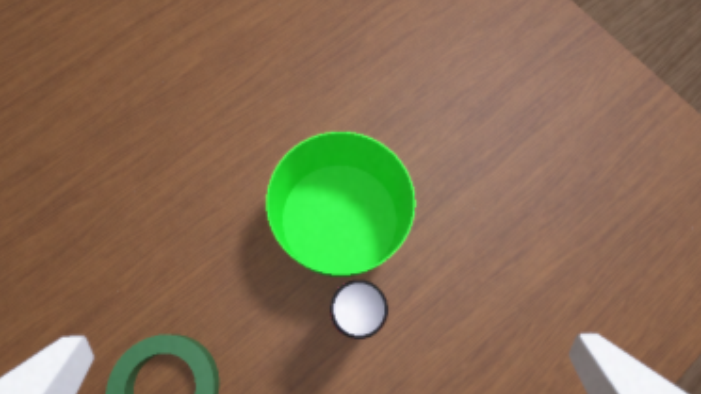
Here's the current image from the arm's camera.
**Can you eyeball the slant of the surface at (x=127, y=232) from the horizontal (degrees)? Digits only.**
0

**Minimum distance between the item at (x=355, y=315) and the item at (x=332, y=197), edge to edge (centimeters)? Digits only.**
1.1

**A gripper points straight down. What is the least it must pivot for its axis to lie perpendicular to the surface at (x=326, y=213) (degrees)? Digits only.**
0

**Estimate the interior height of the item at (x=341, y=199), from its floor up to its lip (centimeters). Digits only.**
8.4

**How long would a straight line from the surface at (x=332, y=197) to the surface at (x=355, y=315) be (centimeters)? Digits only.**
20.0

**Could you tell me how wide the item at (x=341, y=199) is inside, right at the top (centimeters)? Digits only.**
15.6

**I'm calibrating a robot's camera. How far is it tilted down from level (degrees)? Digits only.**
73

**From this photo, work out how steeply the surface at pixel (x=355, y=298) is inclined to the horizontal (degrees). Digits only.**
0

